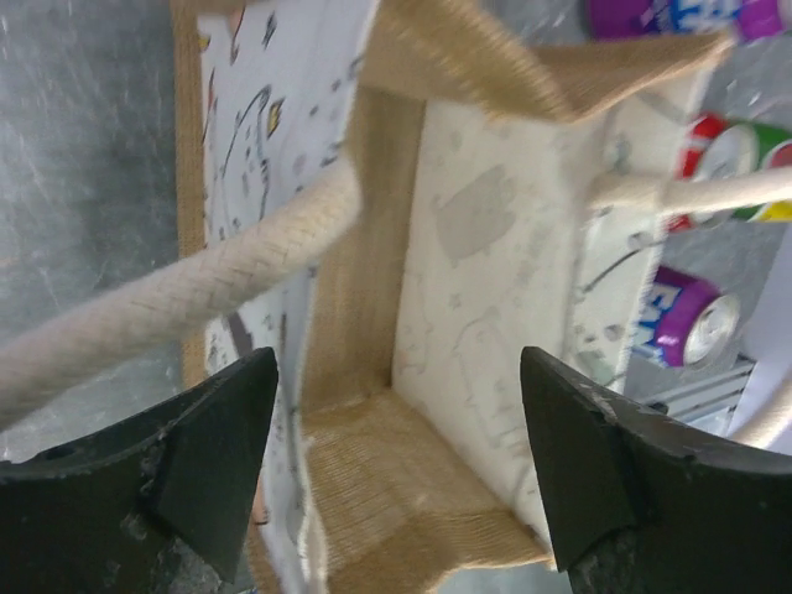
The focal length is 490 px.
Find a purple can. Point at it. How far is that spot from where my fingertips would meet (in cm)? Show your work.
Where the fingertips would meet: at (395, 358), depth: about 14.9 cm
Purple can: at (688, 318), depth: about 29.5 cm
Forward = object depth - fingertip depth = 29.5 - 14.9 = 14.6 cm
Right of the fingertips: about 17.8 cm
Down from the fingertips: about -0.5 cm
Straight-line distance = sqrt(forward^2 + right^2 + down^2) = sqrt(14.6^2 + 17.8^2 + (-0.5)^2) = 23.0 cm
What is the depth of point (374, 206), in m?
0.28
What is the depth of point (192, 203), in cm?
22.6
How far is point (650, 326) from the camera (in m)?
0.31
